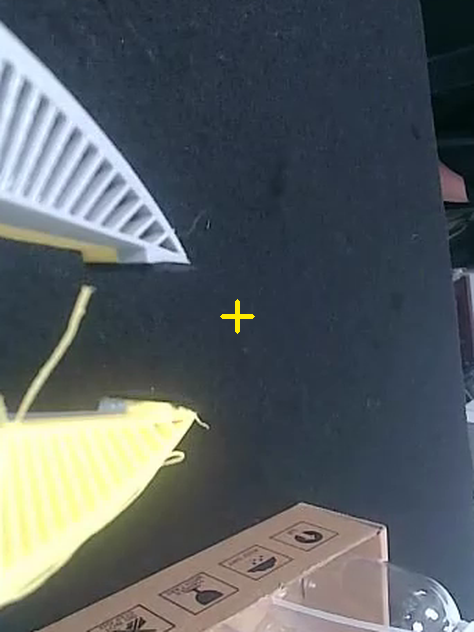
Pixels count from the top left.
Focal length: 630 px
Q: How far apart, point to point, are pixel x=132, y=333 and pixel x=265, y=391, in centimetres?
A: 8.8 centimetres.
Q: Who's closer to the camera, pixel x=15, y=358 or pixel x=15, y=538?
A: Pixel x=15, y=538.
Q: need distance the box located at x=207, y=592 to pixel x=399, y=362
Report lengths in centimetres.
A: 22.1 centimetres.
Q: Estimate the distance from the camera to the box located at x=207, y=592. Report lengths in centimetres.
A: 23.9 centimetres.
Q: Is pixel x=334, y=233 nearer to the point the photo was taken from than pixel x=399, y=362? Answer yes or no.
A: Yes.
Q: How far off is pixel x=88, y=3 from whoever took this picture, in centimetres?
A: 24.2 centimetres.
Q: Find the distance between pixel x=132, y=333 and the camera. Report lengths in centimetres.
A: 26.2 centimetres.
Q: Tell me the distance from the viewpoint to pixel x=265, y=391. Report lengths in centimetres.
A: 32.0 centimetres.
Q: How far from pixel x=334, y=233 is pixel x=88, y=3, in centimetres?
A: 17.2 centimetres.
